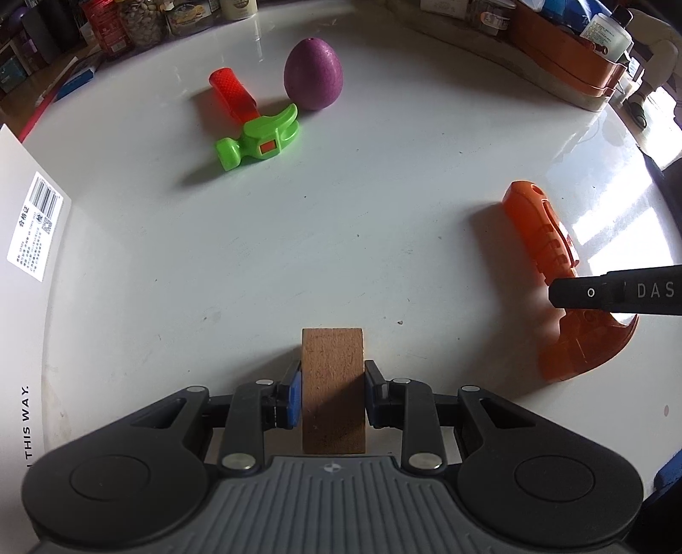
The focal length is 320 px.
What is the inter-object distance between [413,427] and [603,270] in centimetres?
24.2

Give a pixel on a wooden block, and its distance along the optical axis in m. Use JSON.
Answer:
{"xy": [333, 383], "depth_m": 0.132}

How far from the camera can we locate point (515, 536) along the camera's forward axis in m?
0.036

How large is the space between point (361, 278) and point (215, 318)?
0.092 m

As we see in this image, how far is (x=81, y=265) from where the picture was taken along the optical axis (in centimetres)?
19.7

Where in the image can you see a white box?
[26,255]

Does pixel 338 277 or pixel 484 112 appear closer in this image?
pixel 338 277

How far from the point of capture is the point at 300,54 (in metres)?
0.189

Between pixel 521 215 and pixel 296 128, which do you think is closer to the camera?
pixel 521 215

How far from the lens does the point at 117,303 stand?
0.610ft

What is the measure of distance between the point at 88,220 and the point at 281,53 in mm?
275

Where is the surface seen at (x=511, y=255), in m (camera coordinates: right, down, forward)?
(0.124, -0.028, 0.197)

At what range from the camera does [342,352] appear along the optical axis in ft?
0.447

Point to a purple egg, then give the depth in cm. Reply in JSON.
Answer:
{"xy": [313, 75], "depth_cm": 19.9}

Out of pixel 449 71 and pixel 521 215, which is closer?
pixel 521 215

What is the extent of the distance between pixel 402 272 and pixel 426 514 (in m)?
0.158

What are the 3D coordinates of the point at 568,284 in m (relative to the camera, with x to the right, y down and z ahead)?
(0.133, -0.007, 0.144)

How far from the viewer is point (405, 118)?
0.241 m

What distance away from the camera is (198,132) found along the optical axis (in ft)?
0.783

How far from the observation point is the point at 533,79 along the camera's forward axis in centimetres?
27.5
